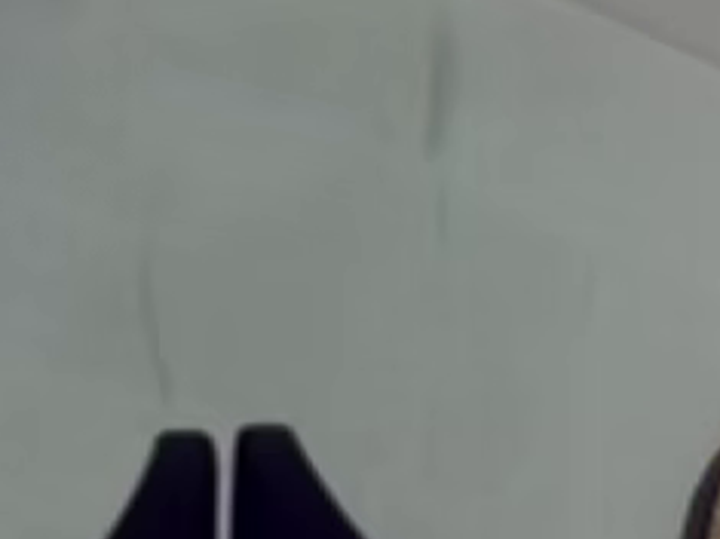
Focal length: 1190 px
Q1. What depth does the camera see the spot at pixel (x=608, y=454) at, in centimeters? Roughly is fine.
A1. 42

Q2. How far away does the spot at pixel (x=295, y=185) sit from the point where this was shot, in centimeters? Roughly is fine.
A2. 46

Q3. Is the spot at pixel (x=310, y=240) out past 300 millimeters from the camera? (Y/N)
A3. Y

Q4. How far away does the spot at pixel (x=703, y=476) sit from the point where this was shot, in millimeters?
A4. 426

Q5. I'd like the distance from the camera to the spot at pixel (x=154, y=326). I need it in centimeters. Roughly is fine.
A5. 39

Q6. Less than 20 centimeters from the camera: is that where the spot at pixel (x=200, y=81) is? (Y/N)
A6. N

